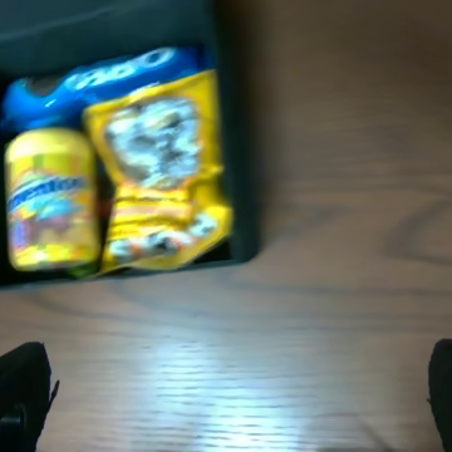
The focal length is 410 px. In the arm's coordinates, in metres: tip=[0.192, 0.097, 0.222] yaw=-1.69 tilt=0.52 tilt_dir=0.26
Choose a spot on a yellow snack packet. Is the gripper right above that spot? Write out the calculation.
Yellow snack packet: at (152, 127)
Where the gripper would land: (295, 282)
Gap right in the image ≈ -0.097 m
Gap up in the image ≈ 0.112 m
Image right, in the arm's axes = (cos(yaw), sin(yaw)) = (cos(-1.69), sin(-1.69)) = (-0.119, -0.993)
Image up, in the arm's axes = (-sin(yaw), cos(yaw)) = (0.993, -0.119)
Move = gap right · image right + gap up · image up = -0.097 · (-0.119, -0.993) + 0.112 · (0.993, -0.119) = (0.123, 0.083) m
Target = tip + move = (0.192, 0.097) + (0.123, 0.083) = (0.315, 0.180) m
Distance to move = √(0.123² + 0.083²) = 0.148 m
Lined up (within 0.02 m)? 0.148 ≥ 0.02, so no
